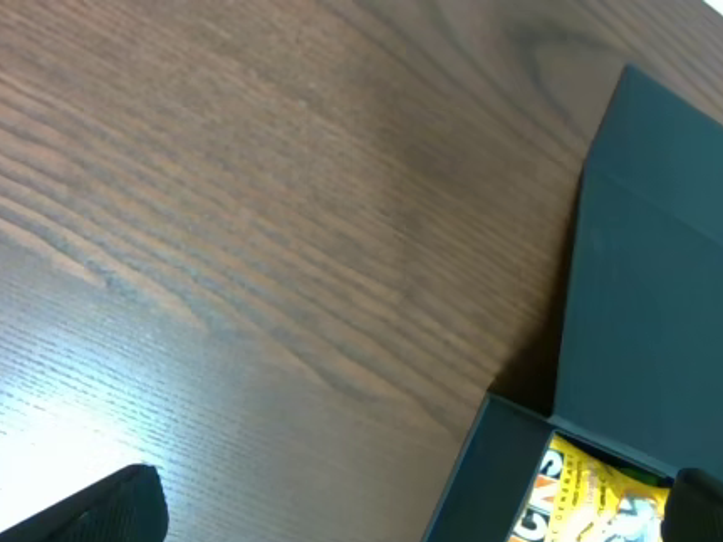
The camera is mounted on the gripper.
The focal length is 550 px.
### By how much should the gripper move forward to bring its tips level with the lid at pixel x=680, y=391 (cm)? A rough figure will do. Just the number.
19

### left or right of the gripper, the lid at pixel x=680, y=391?
right

